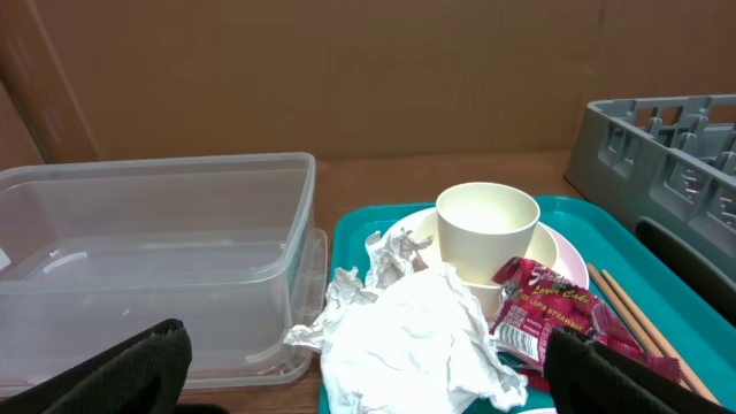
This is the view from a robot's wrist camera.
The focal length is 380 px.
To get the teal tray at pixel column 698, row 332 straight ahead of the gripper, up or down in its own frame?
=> down
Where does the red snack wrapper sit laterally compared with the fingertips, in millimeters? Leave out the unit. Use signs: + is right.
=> 123
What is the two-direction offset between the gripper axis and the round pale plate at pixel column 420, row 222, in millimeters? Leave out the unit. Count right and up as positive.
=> [55, -119]
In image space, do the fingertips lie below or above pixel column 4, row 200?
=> below
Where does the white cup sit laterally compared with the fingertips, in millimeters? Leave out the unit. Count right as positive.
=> 96
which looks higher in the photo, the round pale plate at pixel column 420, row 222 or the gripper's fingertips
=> the round pale plate at pixel column 420, row 222
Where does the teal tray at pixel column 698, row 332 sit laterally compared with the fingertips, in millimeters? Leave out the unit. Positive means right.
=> 255
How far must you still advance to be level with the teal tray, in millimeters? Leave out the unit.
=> 144
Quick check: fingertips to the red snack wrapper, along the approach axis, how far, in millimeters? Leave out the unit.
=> 132
